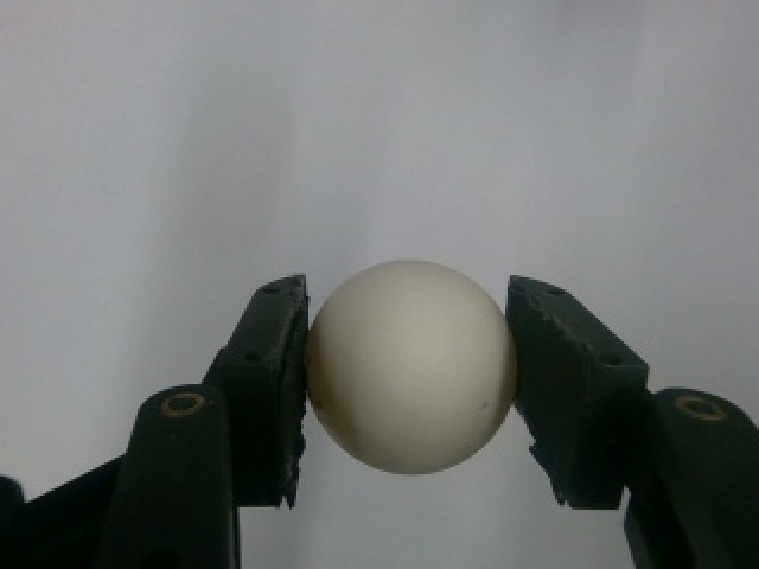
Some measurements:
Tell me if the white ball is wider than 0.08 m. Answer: Nope
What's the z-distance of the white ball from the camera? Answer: Approximately 0.08 m
